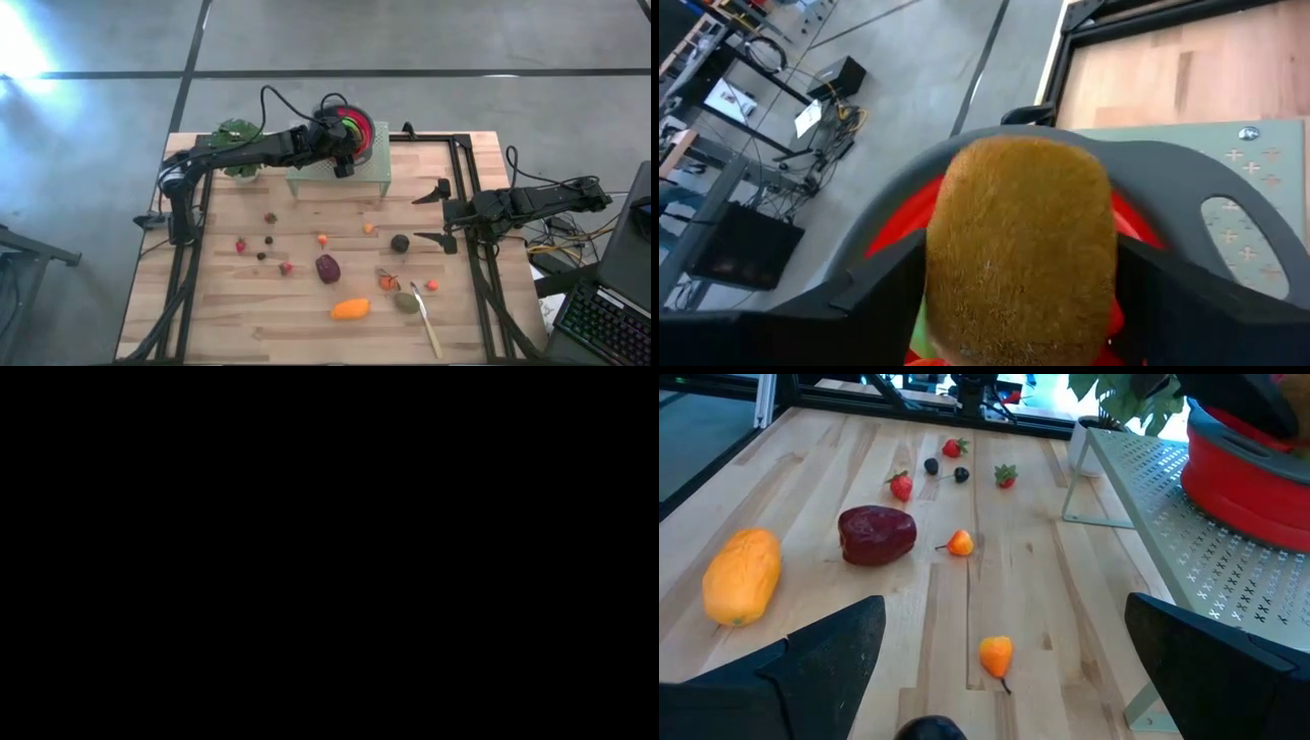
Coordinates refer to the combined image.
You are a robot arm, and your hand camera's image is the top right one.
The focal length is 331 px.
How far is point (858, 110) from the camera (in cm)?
283.0
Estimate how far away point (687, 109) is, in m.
2.33
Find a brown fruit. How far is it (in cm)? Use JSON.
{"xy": [1017, 249], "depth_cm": 8.6}
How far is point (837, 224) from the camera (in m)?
2.24
